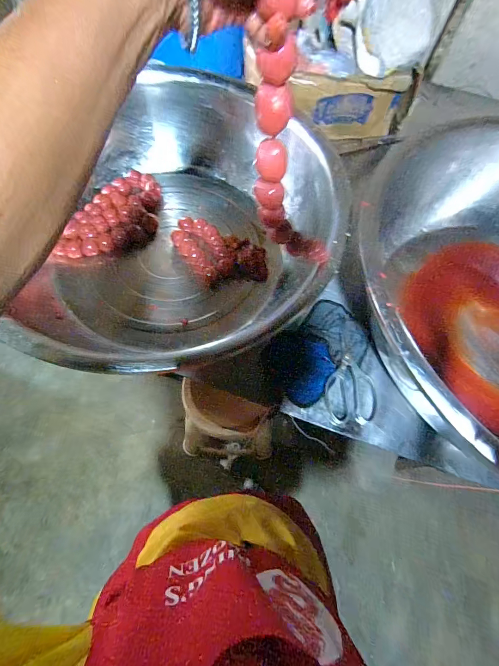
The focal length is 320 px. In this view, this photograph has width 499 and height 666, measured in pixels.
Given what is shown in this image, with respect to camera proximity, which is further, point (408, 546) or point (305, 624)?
point (408, 546)

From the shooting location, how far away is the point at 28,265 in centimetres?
19.0

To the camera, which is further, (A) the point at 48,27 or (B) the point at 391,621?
(B) the point at 391,621

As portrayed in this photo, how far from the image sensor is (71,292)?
68.0 centimetres

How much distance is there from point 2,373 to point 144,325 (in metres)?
0.984

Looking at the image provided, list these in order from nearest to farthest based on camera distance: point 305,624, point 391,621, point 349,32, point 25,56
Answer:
point 25,56 → point 305,624 → point 349,32 → point 391,621

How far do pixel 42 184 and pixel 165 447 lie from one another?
1206 millimetres

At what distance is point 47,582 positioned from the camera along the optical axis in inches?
40.02

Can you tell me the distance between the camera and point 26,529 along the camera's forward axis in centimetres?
108.2

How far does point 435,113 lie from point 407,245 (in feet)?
1.889

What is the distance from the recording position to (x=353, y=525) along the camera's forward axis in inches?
46.44

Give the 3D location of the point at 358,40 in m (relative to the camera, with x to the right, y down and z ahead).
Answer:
(0.245, -0.655, 0.716)

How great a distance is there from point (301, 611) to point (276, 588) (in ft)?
0.092

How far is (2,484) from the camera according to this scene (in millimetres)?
1125

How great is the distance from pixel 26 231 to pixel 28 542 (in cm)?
132.0

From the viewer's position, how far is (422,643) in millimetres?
1033

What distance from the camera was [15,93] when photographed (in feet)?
0.491

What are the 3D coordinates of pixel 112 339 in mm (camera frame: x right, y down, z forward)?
(-258, 12, 601)

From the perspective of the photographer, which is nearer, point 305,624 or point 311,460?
point 305,624

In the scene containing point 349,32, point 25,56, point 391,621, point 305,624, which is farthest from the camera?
point 391,621

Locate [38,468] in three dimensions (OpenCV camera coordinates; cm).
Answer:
(-77.8, 49.8, 117.7)

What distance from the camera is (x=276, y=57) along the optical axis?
0.261 metres

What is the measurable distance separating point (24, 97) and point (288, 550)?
553mm
